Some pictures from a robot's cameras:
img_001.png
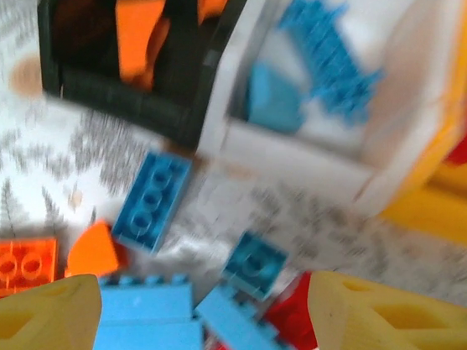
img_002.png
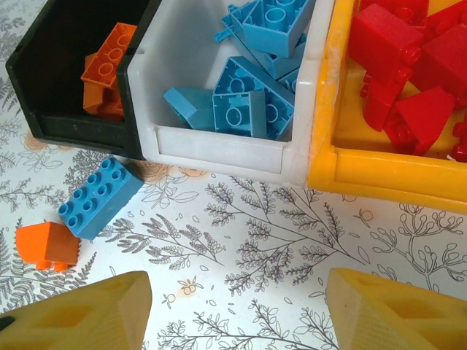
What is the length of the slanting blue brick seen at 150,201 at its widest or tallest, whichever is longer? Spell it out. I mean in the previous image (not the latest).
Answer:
Seven centimetres
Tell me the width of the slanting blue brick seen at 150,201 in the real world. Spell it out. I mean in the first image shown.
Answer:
Three centimetres
